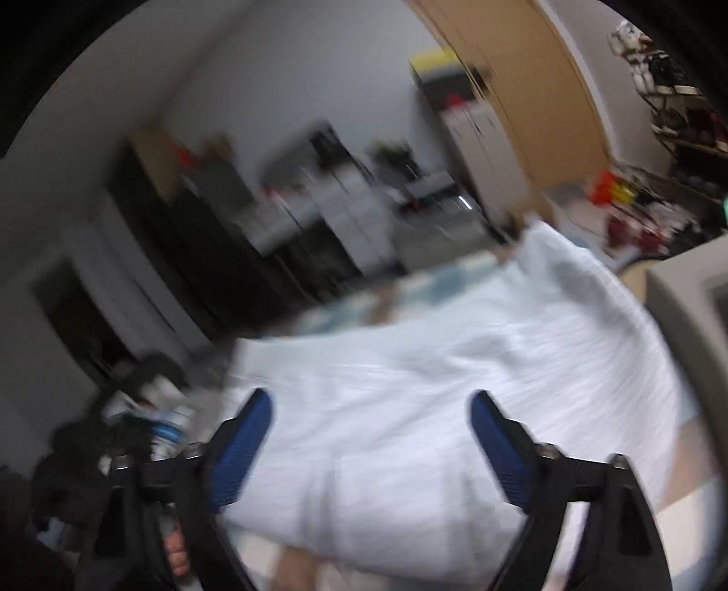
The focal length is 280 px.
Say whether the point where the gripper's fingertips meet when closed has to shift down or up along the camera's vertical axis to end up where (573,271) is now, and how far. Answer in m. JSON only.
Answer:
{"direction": "up", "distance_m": 0.074}

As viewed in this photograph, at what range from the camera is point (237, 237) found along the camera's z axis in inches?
68.79

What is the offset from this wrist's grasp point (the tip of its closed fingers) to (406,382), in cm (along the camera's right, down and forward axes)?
(3.1, 2.3, 11.6)

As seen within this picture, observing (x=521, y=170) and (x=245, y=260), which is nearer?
(x=521, y=170)

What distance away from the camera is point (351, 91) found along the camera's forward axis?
1392 mm

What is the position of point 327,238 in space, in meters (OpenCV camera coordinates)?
(-0.283, -0.508, 1.793)

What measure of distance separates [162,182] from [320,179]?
4.613 ft

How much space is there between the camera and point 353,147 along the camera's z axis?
5.348 ft

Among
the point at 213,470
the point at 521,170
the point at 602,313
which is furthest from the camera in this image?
the point at 521,170

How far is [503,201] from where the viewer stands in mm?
1219

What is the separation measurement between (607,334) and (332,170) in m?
1.566

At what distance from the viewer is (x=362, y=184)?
4.569 ft

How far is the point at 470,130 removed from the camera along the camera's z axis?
105.2cm

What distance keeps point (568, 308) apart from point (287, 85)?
2.126 metres

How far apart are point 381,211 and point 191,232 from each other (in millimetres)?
1441

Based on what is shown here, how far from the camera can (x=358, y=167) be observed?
1406 millimetres

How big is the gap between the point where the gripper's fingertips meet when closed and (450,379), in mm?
116

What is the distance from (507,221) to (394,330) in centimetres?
128.7

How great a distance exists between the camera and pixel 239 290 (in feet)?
6.622

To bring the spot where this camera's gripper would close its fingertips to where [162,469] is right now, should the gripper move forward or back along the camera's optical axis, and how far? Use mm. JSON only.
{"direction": "back", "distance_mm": 69}

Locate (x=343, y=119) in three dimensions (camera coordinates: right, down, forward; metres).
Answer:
(-0.178, -1.293, 1.520)

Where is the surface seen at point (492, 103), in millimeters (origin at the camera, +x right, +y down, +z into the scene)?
(760, -1329, 1260)

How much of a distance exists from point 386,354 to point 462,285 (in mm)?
205

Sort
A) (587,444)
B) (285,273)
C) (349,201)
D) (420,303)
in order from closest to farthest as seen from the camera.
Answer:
1. (587,444)
2. (420,303)
3. (349,201)
4. (285,273)

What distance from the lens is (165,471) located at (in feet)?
0.196

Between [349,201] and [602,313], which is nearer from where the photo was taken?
[602,313]
